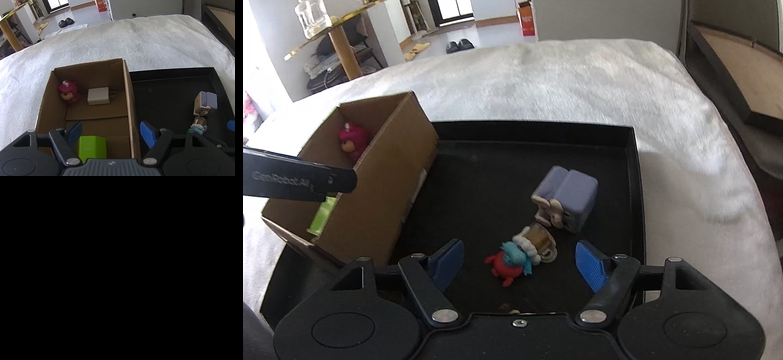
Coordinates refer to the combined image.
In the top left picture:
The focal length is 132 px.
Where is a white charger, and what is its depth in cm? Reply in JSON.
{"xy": [98, 95], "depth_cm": 28.3}
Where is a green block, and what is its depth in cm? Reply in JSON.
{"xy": [92, 147], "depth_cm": 19.2}
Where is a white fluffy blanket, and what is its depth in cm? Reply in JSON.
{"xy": [131, 41], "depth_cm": 45.0}
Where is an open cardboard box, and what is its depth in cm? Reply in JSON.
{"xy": [129, 97], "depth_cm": 19.2}
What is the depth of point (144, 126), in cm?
12.9
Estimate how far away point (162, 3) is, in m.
1.220
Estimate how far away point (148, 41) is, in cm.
42.9
